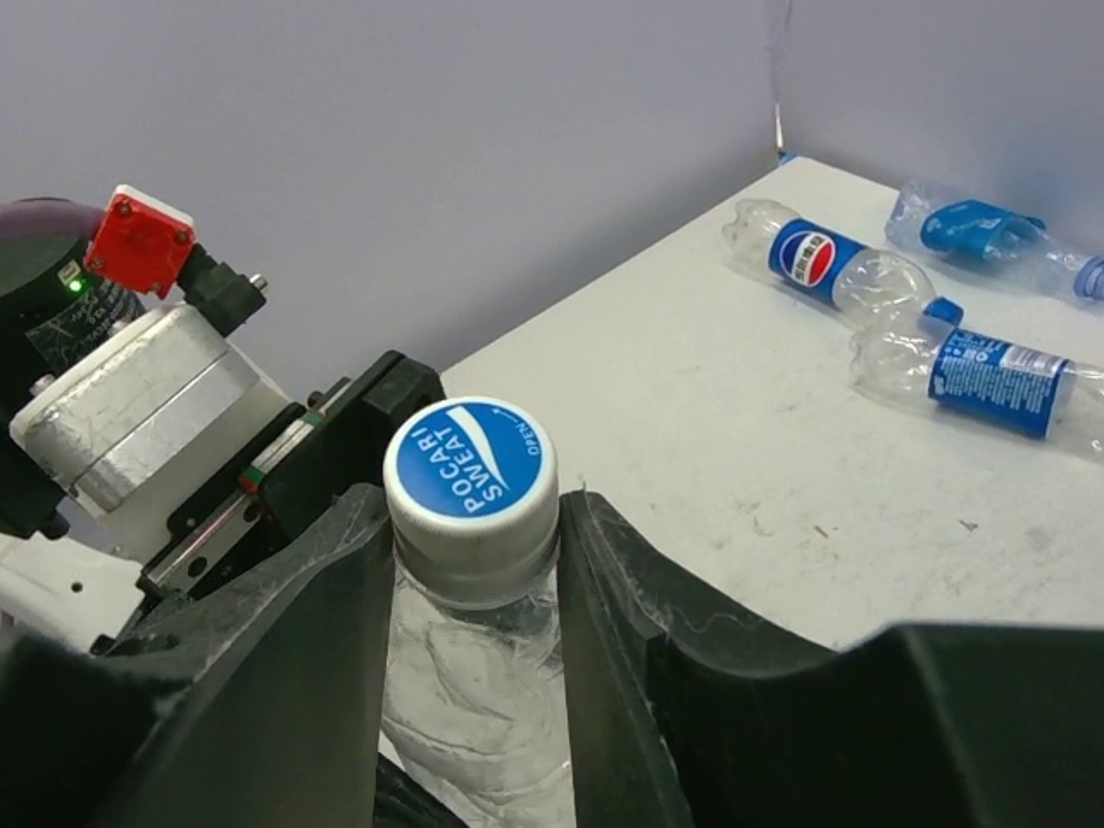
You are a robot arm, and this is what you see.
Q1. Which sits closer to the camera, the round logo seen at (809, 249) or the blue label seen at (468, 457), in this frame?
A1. the blue label

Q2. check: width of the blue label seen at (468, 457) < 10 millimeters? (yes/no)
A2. no

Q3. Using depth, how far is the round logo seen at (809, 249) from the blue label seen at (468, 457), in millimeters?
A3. 633 millimeters

